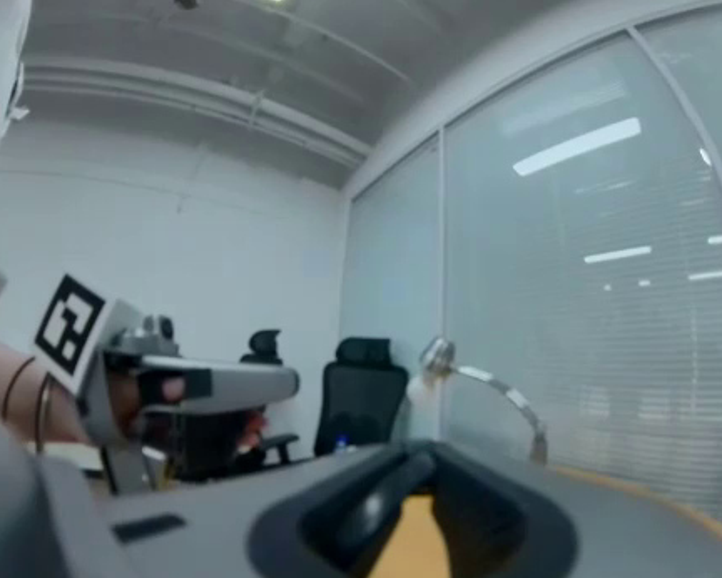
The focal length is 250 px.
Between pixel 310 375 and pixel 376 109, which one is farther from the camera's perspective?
pixel 376 109

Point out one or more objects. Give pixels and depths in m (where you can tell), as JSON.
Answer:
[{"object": "dark plug", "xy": [361, 517]}, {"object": "lamp", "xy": [440, 354], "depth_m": 0.364}]

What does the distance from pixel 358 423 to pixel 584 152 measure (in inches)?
60.06

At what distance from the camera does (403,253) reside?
1439 mm

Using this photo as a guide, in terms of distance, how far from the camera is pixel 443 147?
128.8 centimetres

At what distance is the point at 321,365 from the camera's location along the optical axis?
2028 mm

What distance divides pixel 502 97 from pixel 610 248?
0.95 metres

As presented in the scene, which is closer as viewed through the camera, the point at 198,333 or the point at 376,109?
the point at 198,333

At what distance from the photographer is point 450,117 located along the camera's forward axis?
125.8 centimetres

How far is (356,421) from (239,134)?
252.9 centimetres

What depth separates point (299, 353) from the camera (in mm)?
1981

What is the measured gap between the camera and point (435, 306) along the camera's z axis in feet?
3.73

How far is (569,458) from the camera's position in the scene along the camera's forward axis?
482mm

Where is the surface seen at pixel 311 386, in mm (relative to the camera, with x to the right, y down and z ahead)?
(-419, 778, 1962)

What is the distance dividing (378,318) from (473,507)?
4.938 feet

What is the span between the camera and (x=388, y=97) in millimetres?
2105

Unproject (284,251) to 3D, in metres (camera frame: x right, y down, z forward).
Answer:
(-0.627, -0.312, 2.109)

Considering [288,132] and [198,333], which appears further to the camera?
[288,132]
